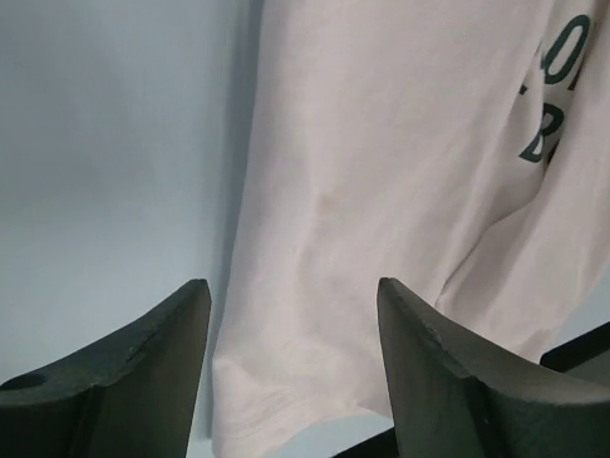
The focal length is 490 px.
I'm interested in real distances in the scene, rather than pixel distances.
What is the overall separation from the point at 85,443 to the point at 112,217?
0.396ft

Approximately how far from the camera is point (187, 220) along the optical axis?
187 millimetres

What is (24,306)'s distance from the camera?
17.4cm

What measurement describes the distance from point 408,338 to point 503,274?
0.630 feet

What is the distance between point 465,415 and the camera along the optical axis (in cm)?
7.5

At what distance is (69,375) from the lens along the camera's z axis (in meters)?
0.075

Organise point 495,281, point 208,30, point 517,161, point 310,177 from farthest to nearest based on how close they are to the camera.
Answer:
point 495,281, point 517,161, point 310,177, point 208,30

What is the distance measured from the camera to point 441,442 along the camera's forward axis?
0.285ft

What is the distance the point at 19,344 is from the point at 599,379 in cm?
44.5

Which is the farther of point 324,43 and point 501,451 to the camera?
point 324,43

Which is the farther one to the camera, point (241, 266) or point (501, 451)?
point (241, 266)

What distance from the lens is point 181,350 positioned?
11.3 cm

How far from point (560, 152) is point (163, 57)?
190mm

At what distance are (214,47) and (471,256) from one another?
0.174 metres

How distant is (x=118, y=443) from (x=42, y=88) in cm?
11.1

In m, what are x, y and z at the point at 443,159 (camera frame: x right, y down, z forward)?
(0.061, -0.031, 0.218)

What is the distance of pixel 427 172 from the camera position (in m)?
0.220

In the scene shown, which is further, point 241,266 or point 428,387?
point 241,266

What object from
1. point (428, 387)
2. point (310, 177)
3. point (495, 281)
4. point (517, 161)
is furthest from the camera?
point (495, 281)

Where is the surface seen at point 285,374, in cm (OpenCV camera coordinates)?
(-1.0, 7.4, 25.0)

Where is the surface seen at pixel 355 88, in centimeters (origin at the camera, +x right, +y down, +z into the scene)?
(1.9, -5.3, 18.3)

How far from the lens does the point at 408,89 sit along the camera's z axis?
7.44 inches

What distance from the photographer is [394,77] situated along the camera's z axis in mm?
184
